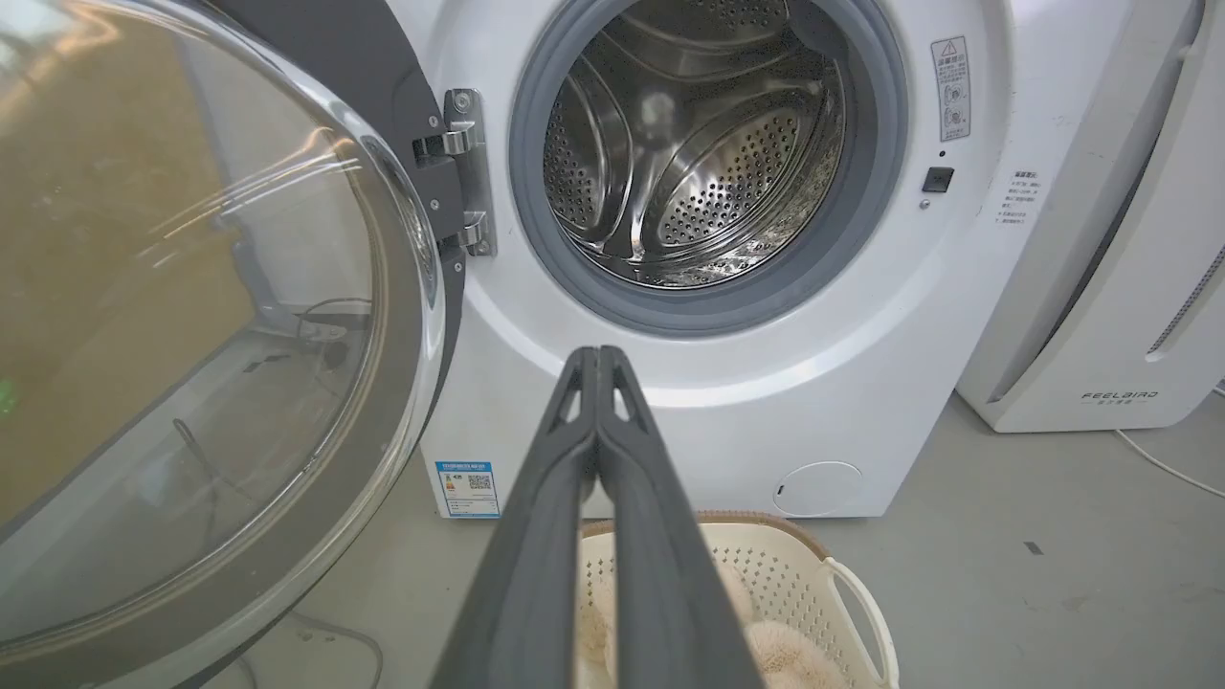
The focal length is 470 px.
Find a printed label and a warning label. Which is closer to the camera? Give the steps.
Printed label: at (465, 477), depth ≈ 58.0 cm
Warning label: at (950, 55), depth ≈ 34.9 cm
Compare the depths: 34.9 < 58.0
Closer to the camera: warning label
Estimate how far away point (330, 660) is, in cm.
50.8
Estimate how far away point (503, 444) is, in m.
0.55
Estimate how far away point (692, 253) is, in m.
0.78
